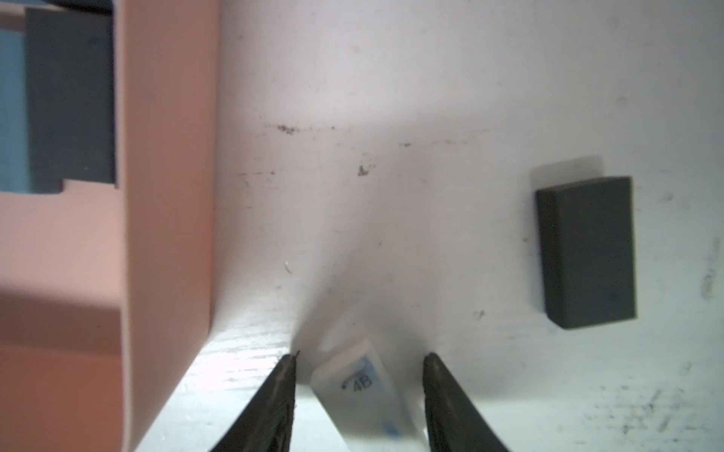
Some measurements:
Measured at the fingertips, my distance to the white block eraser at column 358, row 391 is 0.3 inches.
